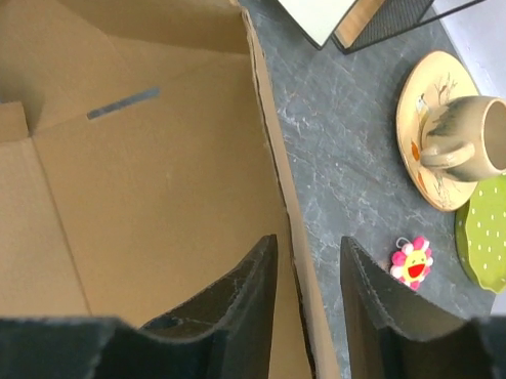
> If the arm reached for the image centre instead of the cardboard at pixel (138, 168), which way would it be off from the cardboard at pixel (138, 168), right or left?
right
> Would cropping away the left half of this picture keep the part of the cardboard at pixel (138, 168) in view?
no
